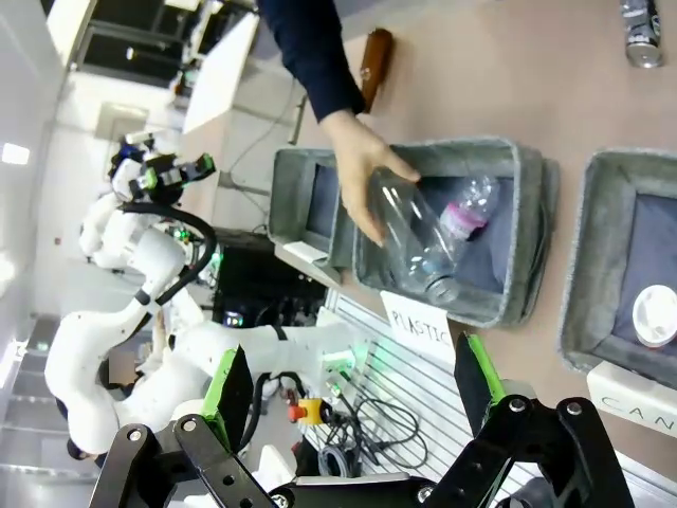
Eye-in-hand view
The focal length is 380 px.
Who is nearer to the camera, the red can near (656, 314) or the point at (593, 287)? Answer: the red can near (656, 314)
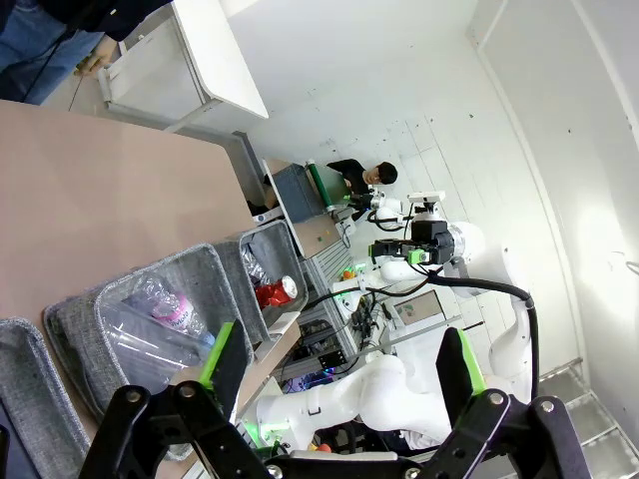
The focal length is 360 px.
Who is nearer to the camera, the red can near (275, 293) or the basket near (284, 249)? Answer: the red can
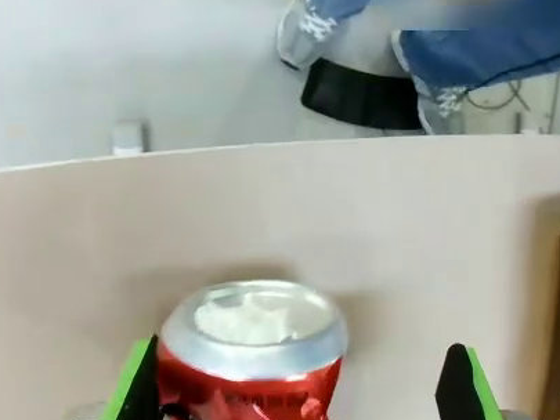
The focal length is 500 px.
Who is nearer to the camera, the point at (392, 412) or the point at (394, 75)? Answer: the point at (392, 412)
